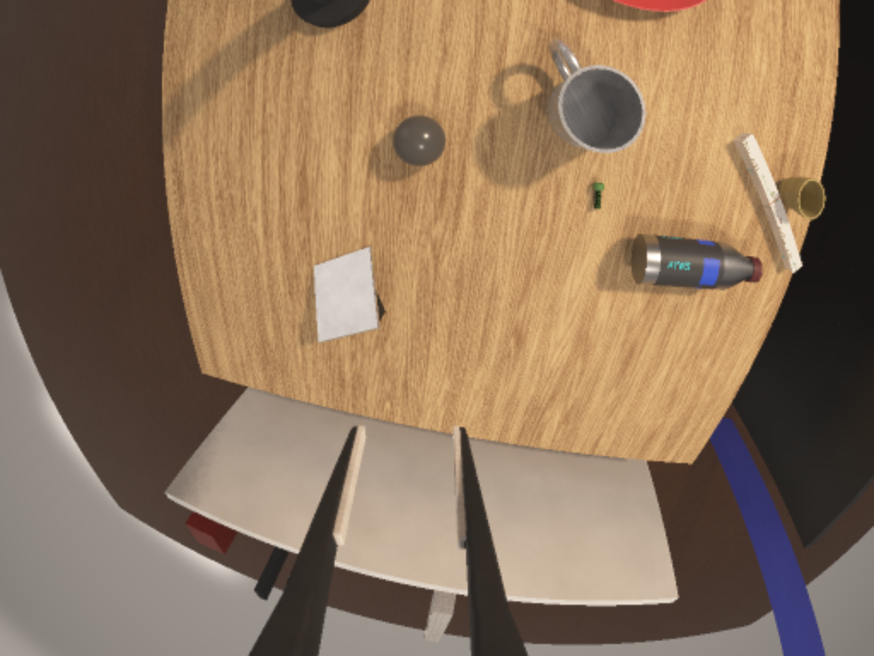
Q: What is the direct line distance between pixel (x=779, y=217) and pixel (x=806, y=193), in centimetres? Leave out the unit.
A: 5.6
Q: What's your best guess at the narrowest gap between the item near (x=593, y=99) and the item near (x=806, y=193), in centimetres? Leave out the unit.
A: 21.6
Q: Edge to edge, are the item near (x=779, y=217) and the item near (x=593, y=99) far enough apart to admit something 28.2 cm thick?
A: No.
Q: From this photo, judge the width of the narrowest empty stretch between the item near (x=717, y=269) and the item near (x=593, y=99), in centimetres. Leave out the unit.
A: 9.8
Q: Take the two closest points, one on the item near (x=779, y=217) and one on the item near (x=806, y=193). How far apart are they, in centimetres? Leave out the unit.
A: 0.8
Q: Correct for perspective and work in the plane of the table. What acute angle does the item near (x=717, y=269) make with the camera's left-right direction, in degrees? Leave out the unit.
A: 3
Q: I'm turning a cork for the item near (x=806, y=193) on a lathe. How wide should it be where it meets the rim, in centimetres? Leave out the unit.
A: 4.2
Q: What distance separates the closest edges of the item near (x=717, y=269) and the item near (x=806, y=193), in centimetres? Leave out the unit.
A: 7.5
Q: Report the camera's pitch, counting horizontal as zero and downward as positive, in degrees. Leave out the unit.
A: 59
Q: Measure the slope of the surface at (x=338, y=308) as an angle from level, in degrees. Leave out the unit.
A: 39
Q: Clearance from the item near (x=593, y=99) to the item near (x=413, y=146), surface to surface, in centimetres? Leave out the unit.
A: 10.3
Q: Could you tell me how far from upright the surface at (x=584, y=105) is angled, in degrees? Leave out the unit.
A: 90
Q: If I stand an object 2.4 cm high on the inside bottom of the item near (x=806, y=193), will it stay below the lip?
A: Yes.
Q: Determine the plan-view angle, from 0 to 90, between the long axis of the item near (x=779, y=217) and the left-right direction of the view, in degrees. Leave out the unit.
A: 48
